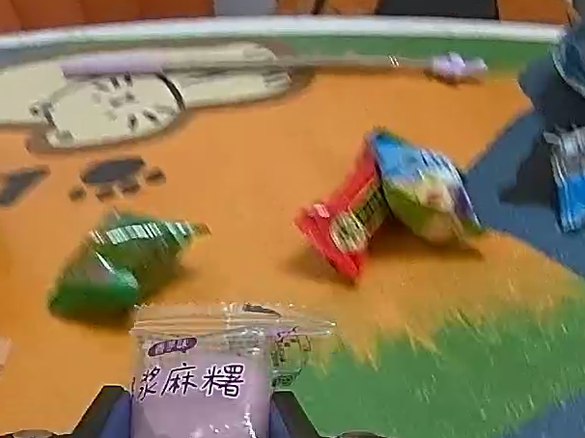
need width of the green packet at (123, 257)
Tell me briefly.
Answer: Somewhere near 3.4 cm.
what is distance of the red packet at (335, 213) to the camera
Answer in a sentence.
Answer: It's about 28.5 cm away.
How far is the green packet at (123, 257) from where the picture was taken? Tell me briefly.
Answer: 28.2 cm or so.
